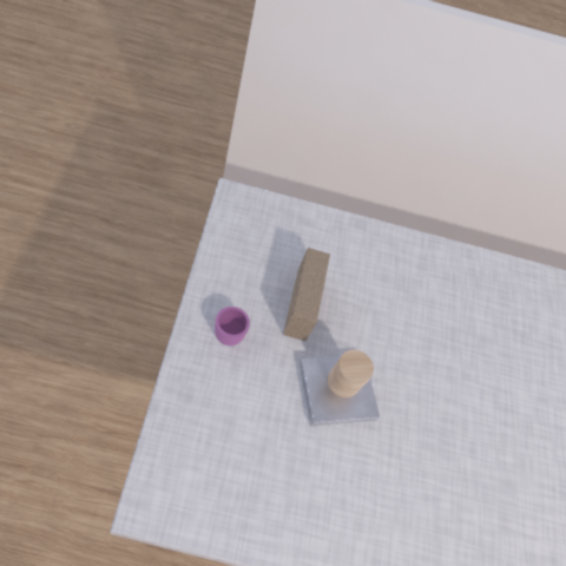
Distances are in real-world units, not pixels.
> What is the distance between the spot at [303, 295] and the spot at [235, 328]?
roughly 11.2 cm
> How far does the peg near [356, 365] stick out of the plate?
roughly 5.8 cm
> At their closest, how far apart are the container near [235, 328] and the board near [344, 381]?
roughly 8.7 cm
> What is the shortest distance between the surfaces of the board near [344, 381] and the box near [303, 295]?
roughly 3.2 cm
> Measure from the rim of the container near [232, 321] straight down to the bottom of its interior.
roughly 2.6 cm
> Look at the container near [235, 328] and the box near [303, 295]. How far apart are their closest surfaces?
roughly 5.5 cm
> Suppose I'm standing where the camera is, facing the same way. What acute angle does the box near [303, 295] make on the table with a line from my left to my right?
roughly 78 deg
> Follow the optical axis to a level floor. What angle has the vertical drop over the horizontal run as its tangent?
roughly 57 deg
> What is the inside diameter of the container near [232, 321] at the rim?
roughly 4.1 cm
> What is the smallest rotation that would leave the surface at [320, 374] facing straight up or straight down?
roughly 0 deg
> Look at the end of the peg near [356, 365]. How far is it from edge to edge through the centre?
roughly 4.7 cm
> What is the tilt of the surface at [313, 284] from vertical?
roughly 90 deg
